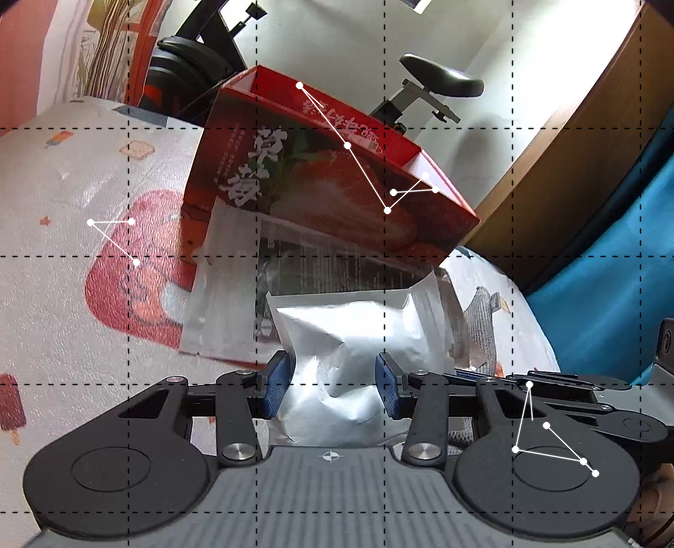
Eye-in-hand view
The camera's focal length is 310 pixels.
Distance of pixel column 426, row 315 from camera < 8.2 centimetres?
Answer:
No
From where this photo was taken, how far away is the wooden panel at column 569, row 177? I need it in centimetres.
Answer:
Roughly 58.7 centimetres.
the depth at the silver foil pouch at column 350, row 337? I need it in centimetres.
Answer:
Around 16.9 centimetres.
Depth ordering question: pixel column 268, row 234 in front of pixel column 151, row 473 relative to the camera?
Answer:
No
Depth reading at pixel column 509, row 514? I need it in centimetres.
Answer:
It's about 3.7 centimetres away.
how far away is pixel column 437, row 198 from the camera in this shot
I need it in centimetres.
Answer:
Around 30.9 centimetres.
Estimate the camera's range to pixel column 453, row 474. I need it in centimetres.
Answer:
Depth: 5.3 centimetres.
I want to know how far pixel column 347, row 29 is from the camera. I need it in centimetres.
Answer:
I'd say 80.9 centimetres.
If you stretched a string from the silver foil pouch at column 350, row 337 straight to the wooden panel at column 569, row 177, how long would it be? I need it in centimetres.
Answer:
It comes to 77.2 centimetres.
